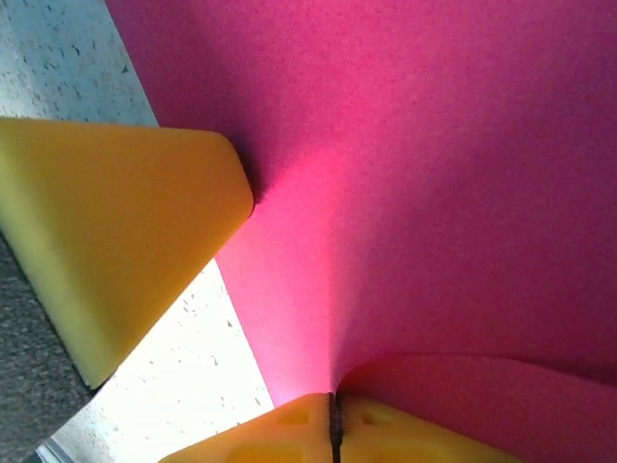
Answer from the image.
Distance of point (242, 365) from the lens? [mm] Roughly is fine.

116mm.

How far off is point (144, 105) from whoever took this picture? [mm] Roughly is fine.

102mm.

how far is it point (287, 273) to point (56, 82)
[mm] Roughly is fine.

90mm.

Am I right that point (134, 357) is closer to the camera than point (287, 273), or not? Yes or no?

No.

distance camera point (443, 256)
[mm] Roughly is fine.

62mm.

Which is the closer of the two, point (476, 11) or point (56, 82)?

Point (476, 11).

